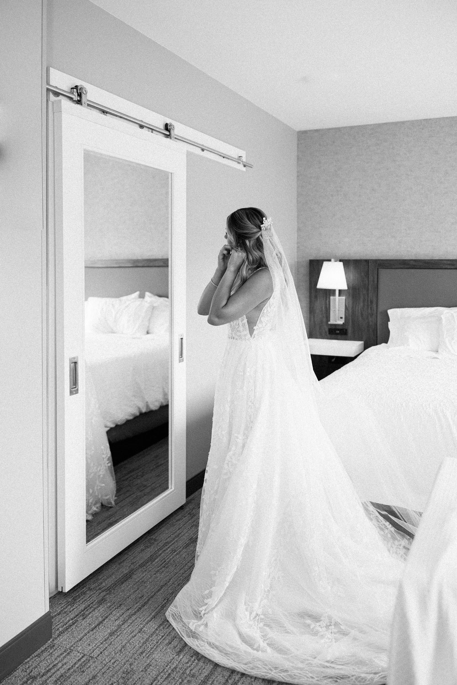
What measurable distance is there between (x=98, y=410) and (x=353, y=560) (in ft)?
4.36

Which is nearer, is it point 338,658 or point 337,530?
point 338,658

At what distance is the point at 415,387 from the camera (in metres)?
3.41

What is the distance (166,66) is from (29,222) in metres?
1.70

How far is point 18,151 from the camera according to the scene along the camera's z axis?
6.72 ft

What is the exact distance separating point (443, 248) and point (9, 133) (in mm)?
3938

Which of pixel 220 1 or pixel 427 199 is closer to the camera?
pixel 220 1

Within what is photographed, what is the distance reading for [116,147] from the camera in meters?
2.76

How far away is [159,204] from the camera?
10.4 feet

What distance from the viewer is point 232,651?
6.92 ft

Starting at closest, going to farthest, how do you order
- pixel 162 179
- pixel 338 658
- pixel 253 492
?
pixel 338 658, pixel 253 492, pixel 162 179

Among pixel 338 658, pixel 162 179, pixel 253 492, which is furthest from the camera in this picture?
pixel 162 179

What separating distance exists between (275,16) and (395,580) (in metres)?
2.67

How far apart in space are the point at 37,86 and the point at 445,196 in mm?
3785

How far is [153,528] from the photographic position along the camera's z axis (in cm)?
326

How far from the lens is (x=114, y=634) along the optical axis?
2.29 m

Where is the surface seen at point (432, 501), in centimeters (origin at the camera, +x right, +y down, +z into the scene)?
(63, 49, 179)

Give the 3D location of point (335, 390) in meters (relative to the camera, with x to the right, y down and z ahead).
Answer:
(0.62, 0.28, 3.41)

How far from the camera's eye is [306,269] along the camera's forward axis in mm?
5547

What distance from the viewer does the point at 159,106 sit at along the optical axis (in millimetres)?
3258

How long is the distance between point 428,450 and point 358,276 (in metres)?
2.47

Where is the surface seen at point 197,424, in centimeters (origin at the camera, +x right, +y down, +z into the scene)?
(-20, 53, 380)

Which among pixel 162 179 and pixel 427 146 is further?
pixel 427 146
